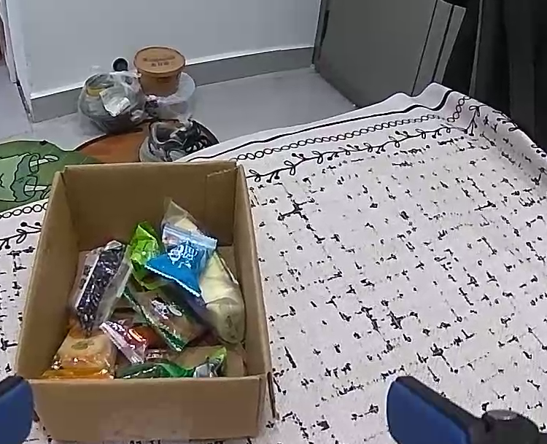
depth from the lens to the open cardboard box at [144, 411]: 31.2 centimeters
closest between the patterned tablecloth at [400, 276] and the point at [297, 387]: the point at [297, 387]
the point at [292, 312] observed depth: 45.6 centimeters
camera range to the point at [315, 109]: 159.0 centimeters
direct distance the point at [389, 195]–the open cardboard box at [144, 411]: 35.0 centimeters
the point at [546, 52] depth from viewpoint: 58.4 centimeters
